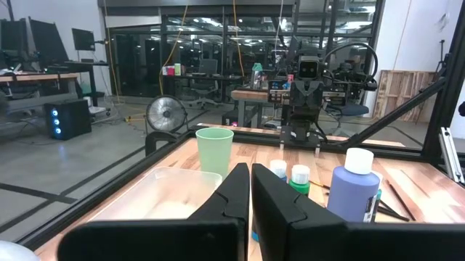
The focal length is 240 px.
> Which way should I slide the crop box to centre the blue bottle located at (354, 181), right or left?
Right.
> If the blue bottle located at (354, 181) slid sideways at a constant speed, which way, right or left, would get it out of the photo later?
Left.
